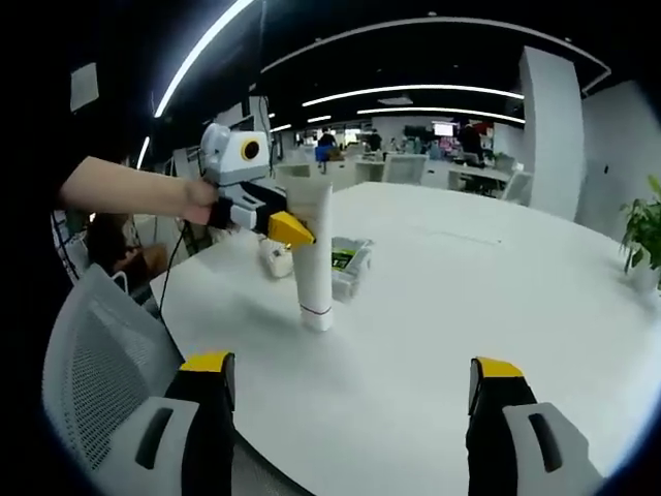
**Question:** What distance is the upright tube at (313, 258) from the camera at?
Options: 22.7 cm | 46.2 cm
**Answer:** 22.7 cm

**Question:** How far is point (275, 399) from me, looking through this camera?
Options: 18.8 cm | 11.1 cm | 3.8 cm | 6.5 cm
**Answer:** 18.8 cm

**Question:** Checking: how far is point (234, 267) from the upright tube at (313, 258)?
Options: 16.2 cm | 30.3 cm
**Answer:** 30.3 cm

**Question:** Which is nearer in depth, point (332, 159) or point (431, 344)?
Options: point (332, 159) | point (431, 344)
**Answer:** point (431, 344)

